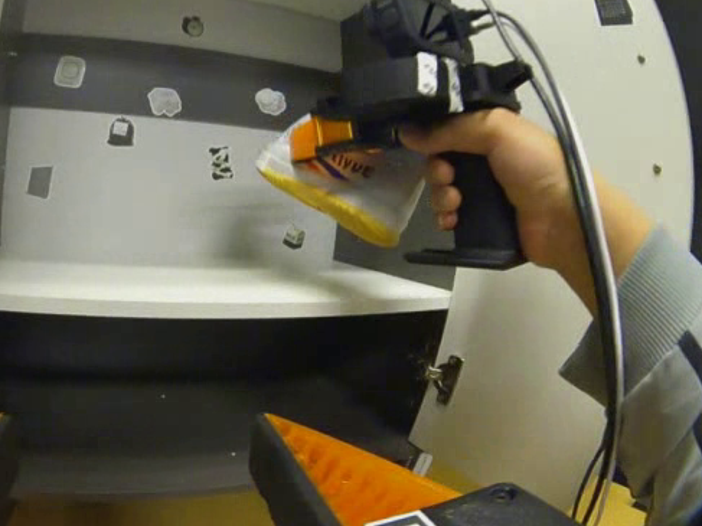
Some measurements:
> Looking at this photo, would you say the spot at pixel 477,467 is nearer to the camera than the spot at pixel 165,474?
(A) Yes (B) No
(B)
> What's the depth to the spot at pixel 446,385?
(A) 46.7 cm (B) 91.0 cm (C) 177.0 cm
(A)
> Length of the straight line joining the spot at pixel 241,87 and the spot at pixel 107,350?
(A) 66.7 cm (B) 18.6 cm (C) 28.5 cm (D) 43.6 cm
(D)
